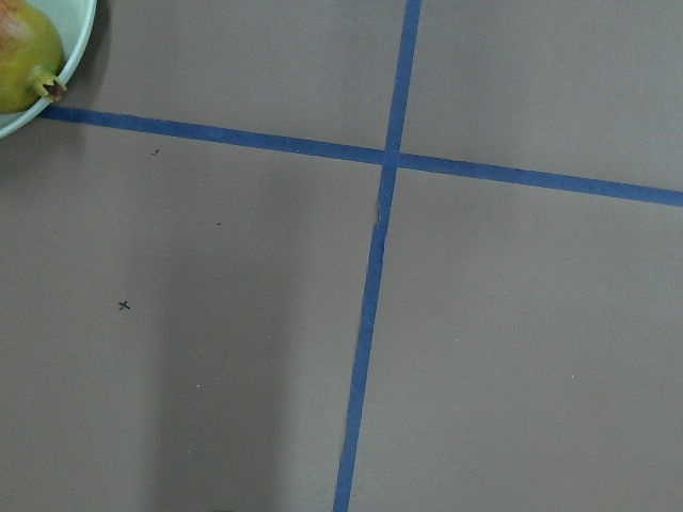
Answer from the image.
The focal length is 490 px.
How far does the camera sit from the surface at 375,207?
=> It's about 33.4 cm away.
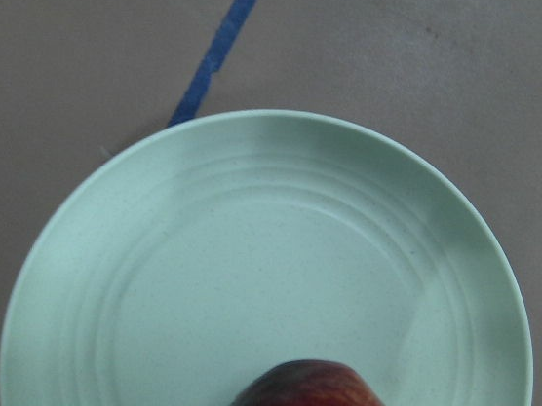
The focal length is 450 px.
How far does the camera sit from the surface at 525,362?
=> It's about 19.1 cm away.
